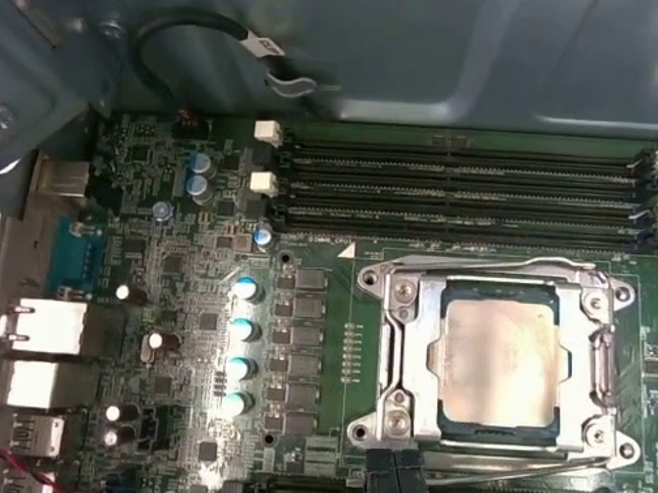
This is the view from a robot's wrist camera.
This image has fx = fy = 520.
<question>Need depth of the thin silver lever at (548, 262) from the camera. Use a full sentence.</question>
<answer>The camera is separated from the thin silver lever at (548, 262) by 18.8 cm.</answer>
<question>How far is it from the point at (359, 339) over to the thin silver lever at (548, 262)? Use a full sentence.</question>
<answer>Measured point to point, the point at (359, 339) and the thin silver lever at (548, 262) are 7.6 cm apart.</answer>
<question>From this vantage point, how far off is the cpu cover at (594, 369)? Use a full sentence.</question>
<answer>The z-distance from the camera to the cpu cover at (594, 369) is 17.4 cm.</answer>
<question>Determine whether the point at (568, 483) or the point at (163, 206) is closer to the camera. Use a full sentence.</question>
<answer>Comparing how far the point at (568, 483) and the point at (163, 206) are from the camera, the nearer is the point at (568, 483).</answer>
